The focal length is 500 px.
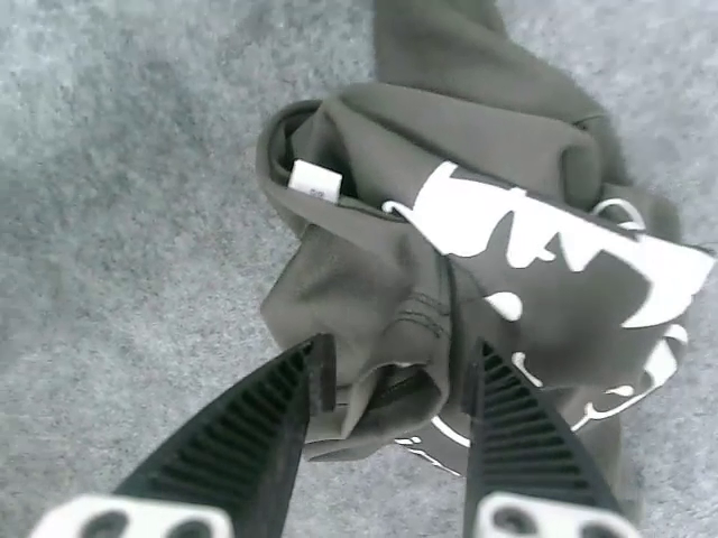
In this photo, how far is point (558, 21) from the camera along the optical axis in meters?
0.177

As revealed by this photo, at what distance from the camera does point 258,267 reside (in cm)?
20.3

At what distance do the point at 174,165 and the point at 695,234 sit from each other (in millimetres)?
207

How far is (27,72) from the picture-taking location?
17.4cm

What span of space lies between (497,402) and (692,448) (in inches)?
7.92

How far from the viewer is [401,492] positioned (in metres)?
0.247

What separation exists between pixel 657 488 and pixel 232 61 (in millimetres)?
275

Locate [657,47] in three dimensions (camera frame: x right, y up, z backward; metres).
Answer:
(0.103, 0.080, -0.181)

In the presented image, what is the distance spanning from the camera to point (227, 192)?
19.1 centimetres

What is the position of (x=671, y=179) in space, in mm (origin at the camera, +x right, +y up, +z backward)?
(118, 35, -199)

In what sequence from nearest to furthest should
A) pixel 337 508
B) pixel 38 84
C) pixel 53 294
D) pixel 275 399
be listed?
pixel 275 399
pixel 38 84
pixel 53 294
pixel 337 508

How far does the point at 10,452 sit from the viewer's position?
22.7 cm

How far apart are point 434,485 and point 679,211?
0.164m

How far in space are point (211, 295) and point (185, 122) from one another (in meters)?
0.068

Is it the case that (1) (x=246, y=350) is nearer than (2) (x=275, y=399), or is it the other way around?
(2) (x=275, y=399)

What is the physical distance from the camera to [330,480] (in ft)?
0.794

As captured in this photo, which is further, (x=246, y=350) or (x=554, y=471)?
(x=246, y=350)

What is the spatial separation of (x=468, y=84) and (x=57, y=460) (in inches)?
9.39

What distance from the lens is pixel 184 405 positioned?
0.224 metres

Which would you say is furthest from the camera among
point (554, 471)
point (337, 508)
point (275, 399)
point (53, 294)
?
point (337, 508)

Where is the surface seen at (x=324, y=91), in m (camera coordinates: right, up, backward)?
(-0.016, 0.063, -0.180)

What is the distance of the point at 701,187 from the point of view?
0.658ft

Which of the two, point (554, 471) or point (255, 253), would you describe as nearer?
point (554, 471)
